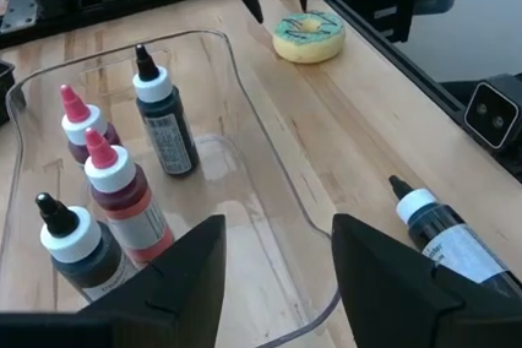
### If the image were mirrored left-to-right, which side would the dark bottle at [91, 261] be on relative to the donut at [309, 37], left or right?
right

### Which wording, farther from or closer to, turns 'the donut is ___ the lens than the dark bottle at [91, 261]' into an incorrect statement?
closer to

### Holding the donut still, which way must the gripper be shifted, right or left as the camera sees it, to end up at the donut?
right

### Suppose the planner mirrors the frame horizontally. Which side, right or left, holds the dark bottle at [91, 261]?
right

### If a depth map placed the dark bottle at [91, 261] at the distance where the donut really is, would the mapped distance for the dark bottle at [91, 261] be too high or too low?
too high

